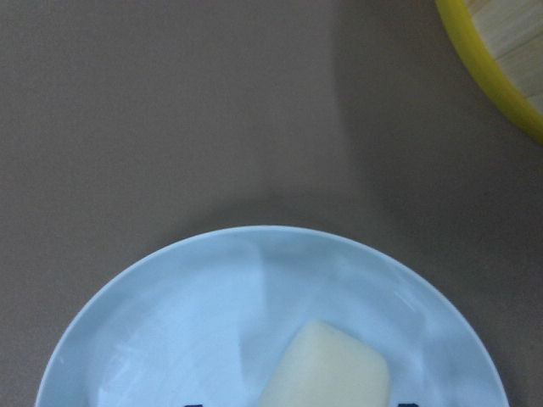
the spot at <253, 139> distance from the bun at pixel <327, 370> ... 93 mm
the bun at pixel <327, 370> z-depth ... 139 mm
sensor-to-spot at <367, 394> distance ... 134 mm
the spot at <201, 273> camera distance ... 160 mm
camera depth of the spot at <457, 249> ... 162 mm
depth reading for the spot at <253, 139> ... 163 mm
